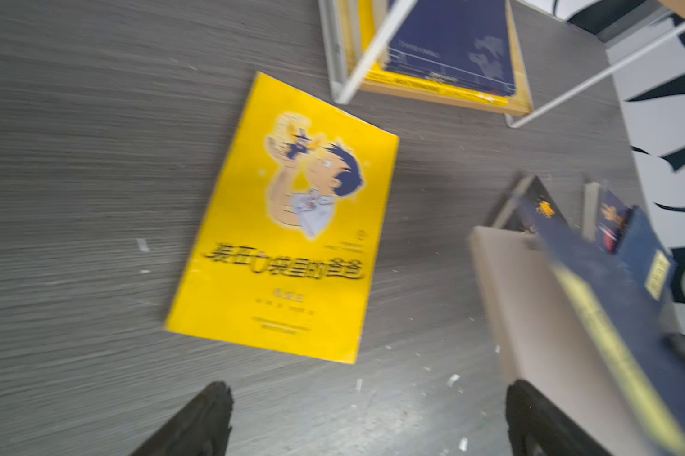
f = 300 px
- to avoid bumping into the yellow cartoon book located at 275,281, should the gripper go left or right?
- right
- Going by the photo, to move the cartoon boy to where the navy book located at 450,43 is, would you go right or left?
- right
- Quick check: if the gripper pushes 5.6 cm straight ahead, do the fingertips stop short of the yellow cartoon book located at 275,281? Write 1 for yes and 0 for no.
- 1
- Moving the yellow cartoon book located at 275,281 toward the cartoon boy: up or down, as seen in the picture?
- up
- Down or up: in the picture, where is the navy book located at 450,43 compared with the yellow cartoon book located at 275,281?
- up
